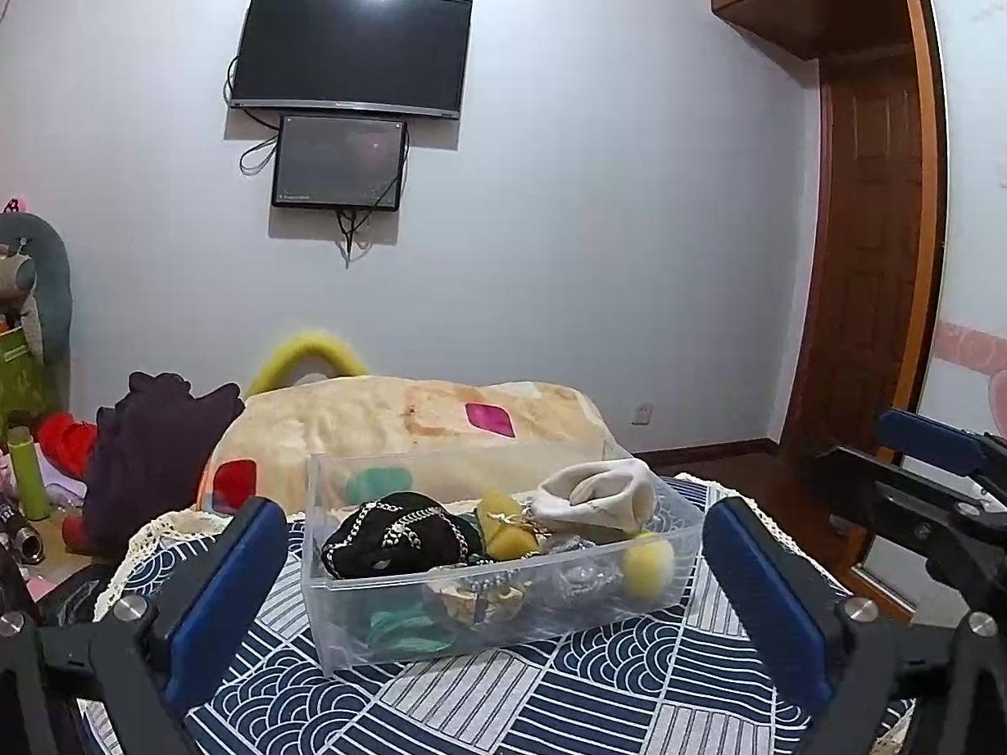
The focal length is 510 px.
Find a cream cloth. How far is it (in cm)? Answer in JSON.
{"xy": [598, 498], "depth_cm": 34.9}
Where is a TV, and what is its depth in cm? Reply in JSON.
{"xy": [354, 50], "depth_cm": 130.6}
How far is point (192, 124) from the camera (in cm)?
126.5
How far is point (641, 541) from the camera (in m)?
0.284
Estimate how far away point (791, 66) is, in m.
1.880
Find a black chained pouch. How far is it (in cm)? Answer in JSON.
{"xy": [398, 540], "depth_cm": 27.7}
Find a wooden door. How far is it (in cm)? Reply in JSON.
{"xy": [864, 256], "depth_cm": 175.1}
